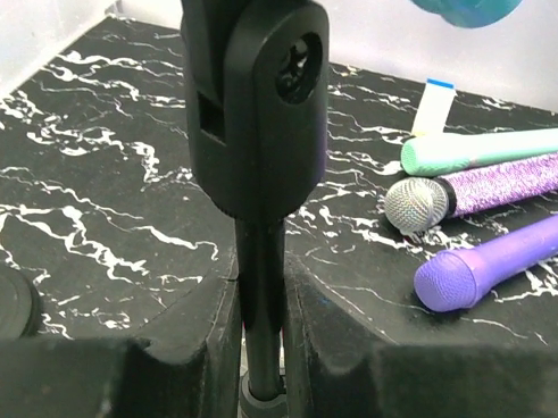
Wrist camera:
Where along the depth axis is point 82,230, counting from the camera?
16.3 in
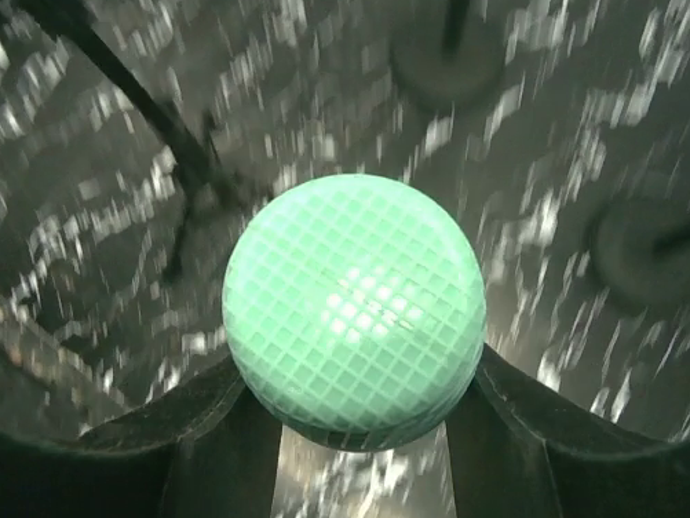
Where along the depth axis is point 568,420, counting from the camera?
3.1 in
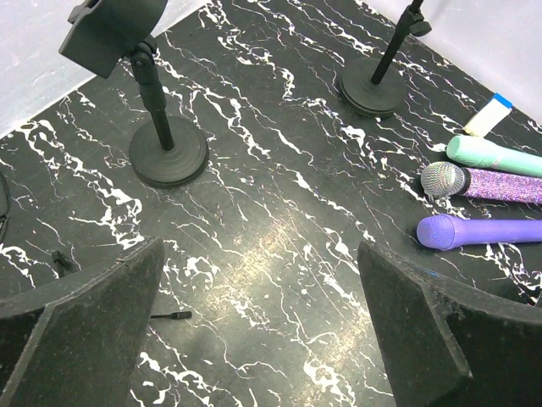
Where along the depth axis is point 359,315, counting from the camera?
16.7 in
